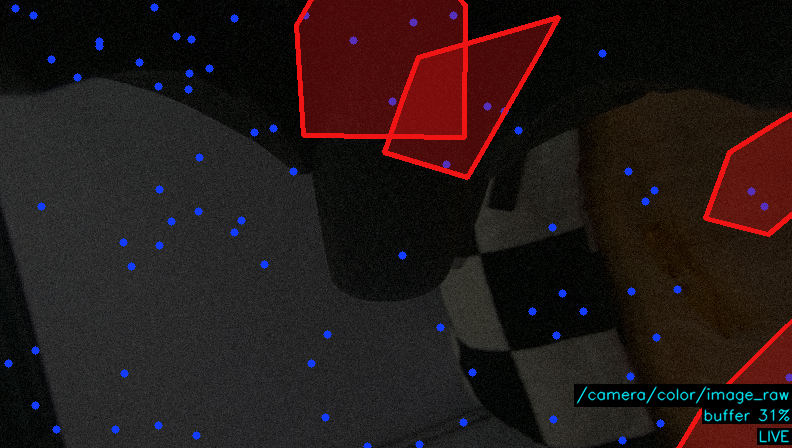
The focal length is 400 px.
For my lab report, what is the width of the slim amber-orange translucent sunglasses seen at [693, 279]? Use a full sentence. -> The span of the slim amber-orange translucent sunglasses seen at [693, 279] from edge to edge is 1.2 inches.
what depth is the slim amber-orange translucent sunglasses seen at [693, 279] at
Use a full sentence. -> The distance from the camera to the slim amber-orange translucent sunglasses seen at [693, 279] comes out to 17.1 inches.
